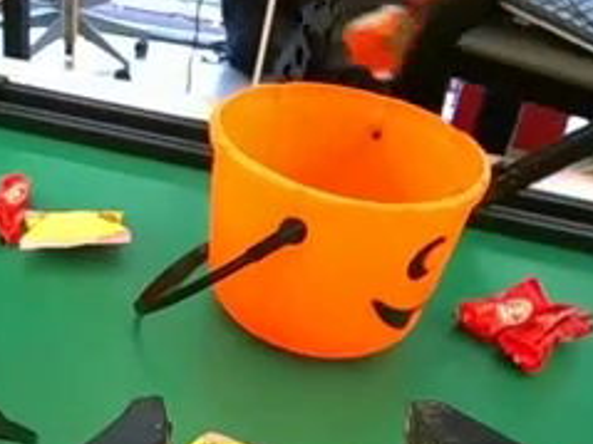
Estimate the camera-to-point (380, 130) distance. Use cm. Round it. 60 cm
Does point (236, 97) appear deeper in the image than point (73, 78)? No
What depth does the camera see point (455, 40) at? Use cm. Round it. 104 cm
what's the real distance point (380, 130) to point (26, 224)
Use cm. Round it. 27 cm
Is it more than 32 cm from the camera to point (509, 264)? Yes
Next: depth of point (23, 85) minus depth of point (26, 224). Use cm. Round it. 21 cm
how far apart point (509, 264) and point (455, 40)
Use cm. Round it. 43 cm
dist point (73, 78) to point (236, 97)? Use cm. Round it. 38 cm
